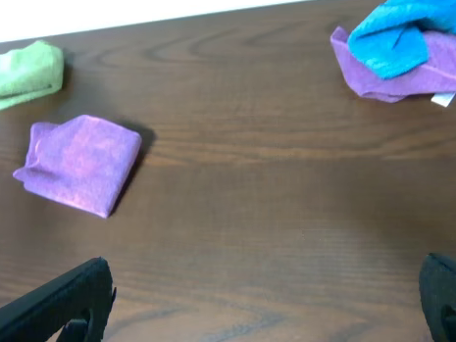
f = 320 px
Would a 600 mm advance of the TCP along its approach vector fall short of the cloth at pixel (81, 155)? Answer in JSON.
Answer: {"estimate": false}
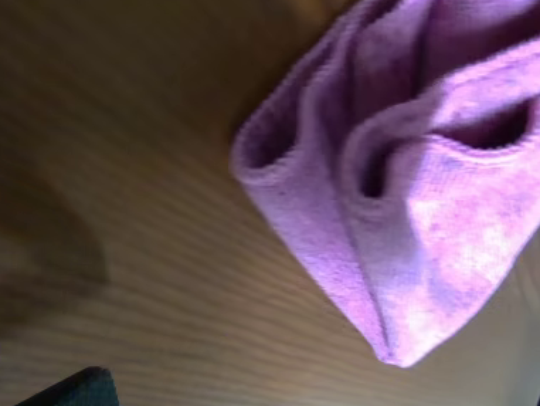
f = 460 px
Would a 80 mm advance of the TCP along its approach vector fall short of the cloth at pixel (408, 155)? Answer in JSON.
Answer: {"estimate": false}
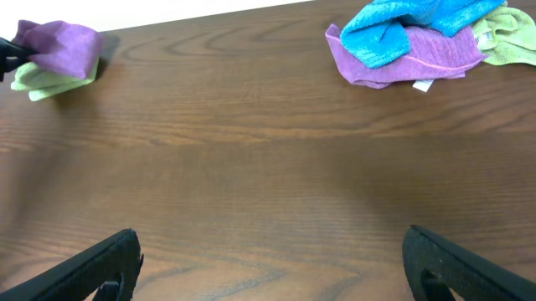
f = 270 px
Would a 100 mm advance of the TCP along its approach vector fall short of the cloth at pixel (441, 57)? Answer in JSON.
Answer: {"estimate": true}
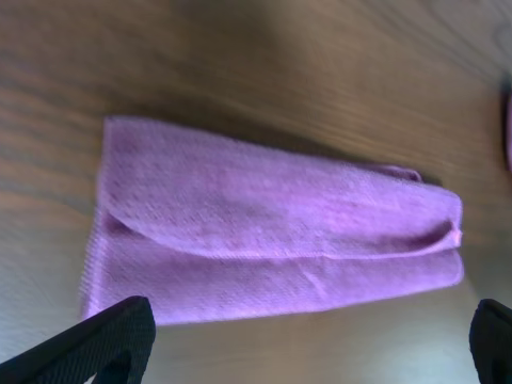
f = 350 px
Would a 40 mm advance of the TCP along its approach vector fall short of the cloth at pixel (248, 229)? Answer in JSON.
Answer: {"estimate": true}
